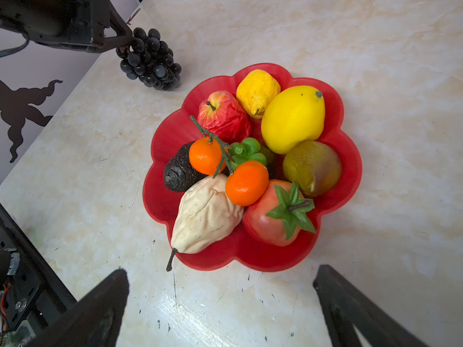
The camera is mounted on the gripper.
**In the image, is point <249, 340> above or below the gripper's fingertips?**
In the image, point <249, 340> is below the gripper's fingertips.

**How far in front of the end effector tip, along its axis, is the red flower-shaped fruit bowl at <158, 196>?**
Looks like 150 millimetres.

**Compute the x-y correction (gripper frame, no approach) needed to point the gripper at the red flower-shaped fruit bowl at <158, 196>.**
Go 85 millimetres to the left and 57 millimetres down.

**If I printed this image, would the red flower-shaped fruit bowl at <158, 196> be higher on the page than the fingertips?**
Yes.

